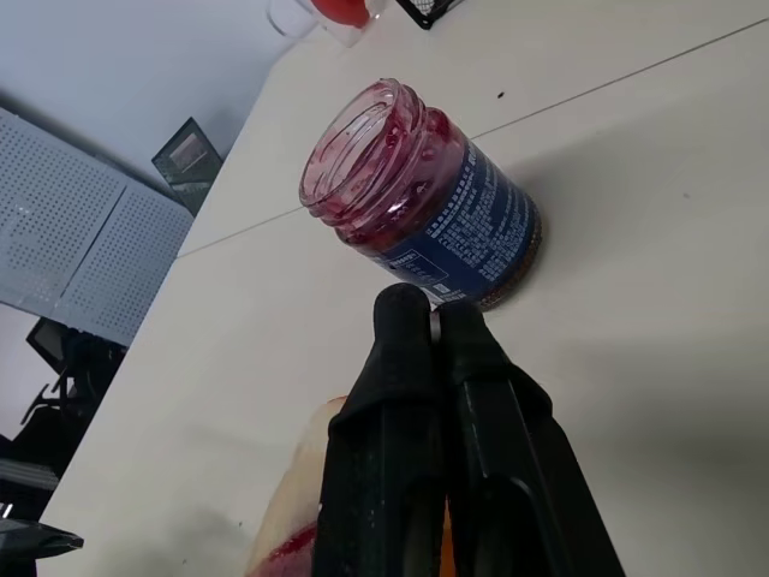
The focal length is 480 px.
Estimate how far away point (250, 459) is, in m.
0.267
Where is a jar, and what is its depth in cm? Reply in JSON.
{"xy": [406, 191], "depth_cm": 14.7}
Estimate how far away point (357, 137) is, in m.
0.159
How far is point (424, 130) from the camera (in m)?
0.148
